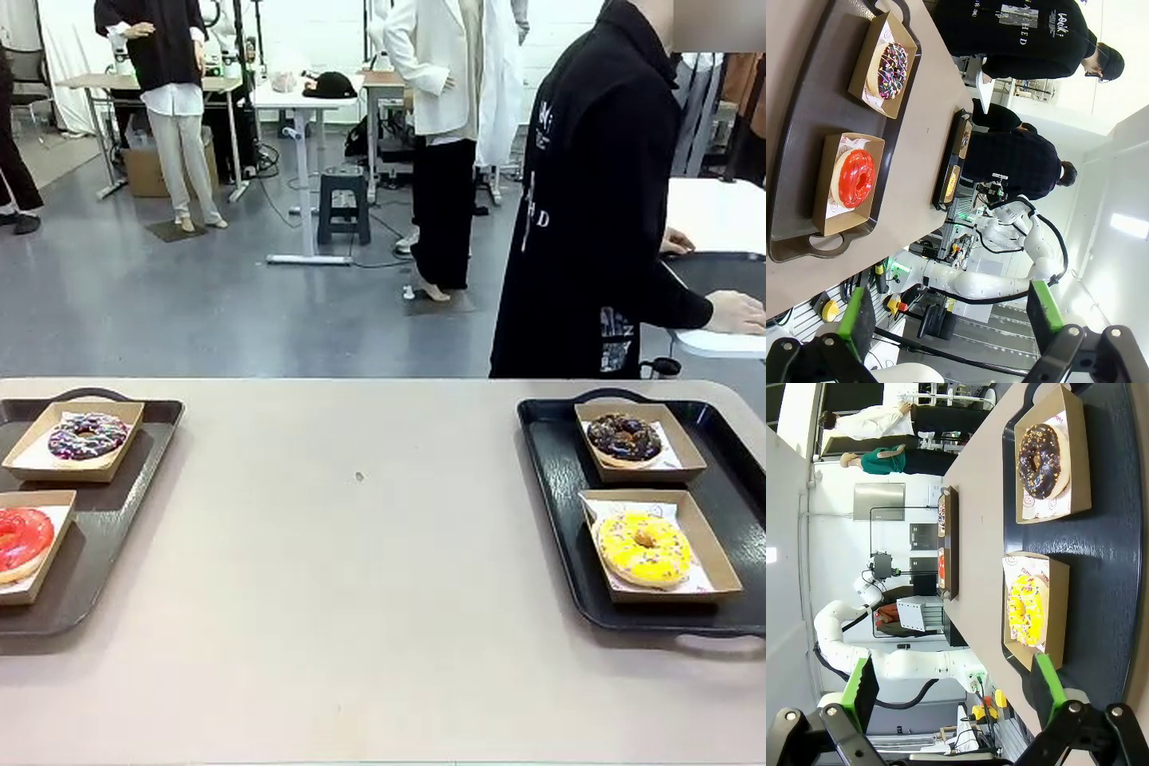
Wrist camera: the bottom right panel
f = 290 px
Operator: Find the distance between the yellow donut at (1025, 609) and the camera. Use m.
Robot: approx. 0.361 m
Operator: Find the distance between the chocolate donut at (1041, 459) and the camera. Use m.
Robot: approx. 0.299 m
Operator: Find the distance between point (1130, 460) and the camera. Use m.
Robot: approx. 0.207 m
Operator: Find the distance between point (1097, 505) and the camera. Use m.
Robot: approx. 0.261 m
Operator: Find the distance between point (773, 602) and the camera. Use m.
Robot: approx. 2.923 m
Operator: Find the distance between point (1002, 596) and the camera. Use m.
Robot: approx. 0.552 m
